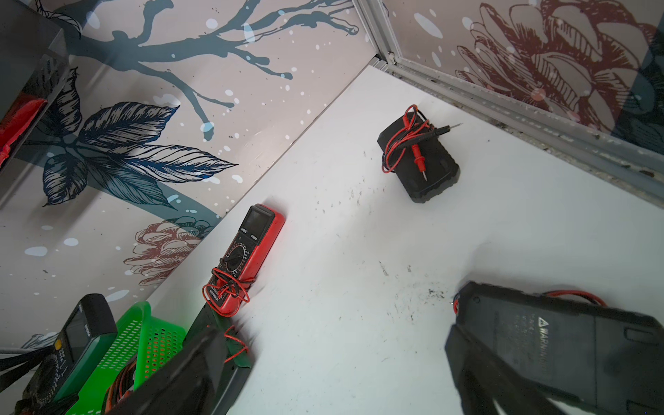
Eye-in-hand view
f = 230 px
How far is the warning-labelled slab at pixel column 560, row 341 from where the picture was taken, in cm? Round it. 16 cm from the camera.
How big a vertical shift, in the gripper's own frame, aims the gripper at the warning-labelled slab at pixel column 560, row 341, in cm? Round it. Offset is 7 cm down.
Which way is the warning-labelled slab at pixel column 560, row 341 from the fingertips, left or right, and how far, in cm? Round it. Best guess: 16 cm right.
